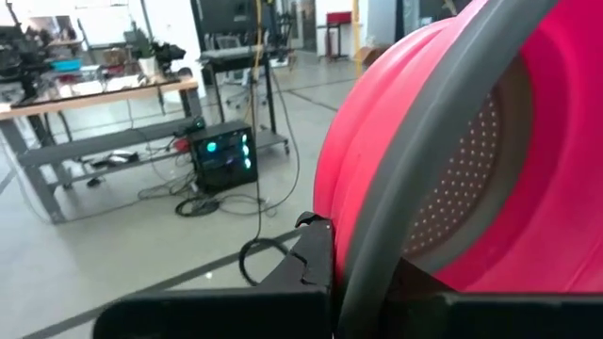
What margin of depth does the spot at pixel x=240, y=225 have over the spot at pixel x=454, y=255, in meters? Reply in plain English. About 1.88 m further away.
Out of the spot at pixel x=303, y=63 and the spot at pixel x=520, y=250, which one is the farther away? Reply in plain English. the spot at pixel x=303, y=63
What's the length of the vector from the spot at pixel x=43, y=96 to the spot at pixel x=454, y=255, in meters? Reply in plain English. Looks like 2.80 m.
